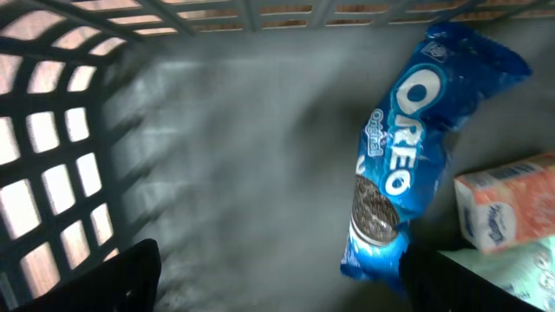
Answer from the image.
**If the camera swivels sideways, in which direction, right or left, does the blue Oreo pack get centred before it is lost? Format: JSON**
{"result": "right"}

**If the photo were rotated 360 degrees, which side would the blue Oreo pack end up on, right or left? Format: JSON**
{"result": "right"}

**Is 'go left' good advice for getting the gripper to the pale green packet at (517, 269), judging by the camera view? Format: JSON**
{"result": "no"}

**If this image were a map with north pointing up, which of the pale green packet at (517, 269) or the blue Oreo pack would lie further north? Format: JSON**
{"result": "the blue Oreo pack"}

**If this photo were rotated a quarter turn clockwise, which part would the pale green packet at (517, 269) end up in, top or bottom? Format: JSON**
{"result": "bottom"}

